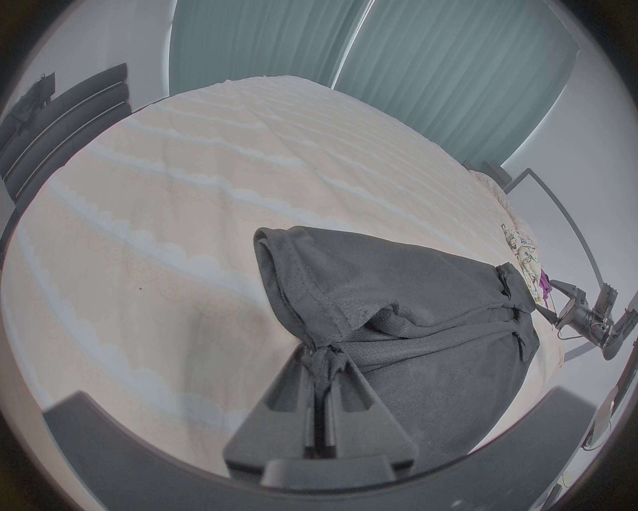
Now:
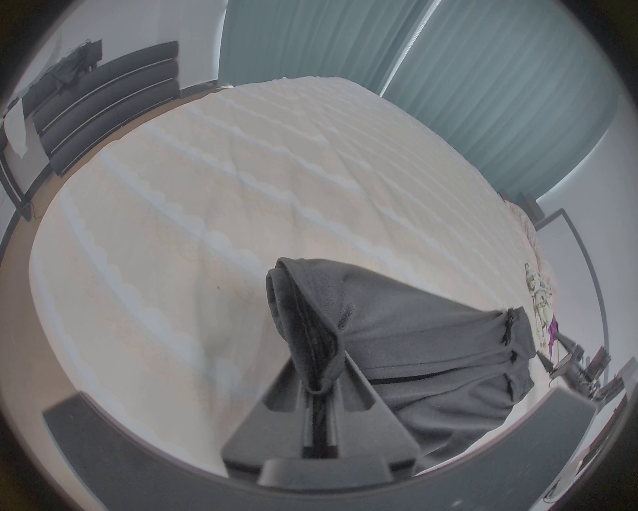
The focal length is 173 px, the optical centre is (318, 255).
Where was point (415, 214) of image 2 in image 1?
[371, 183]
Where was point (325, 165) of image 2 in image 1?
[263, 148]
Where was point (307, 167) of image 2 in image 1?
[243, 152]
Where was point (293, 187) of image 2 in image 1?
[225, 172]
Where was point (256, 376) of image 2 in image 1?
[189, 388]
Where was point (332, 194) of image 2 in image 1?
[270, 173]
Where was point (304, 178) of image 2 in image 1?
[238, 162]
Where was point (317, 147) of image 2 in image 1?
[255, 133]
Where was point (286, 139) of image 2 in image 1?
[223, 131]
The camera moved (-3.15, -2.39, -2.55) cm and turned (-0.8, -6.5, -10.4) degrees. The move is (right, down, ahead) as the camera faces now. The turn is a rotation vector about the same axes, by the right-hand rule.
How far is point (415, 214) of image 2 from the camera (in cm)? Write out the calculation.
In image 1: (371, 183)
Lens distortion: too large to triangulate
Depth ≈ 24.1 cm
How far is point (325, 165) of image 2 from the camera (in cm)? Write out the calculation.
In image 1: (263, 148)
Lens distortion: too large to triangulate
Depth ≈ 22.1 cm
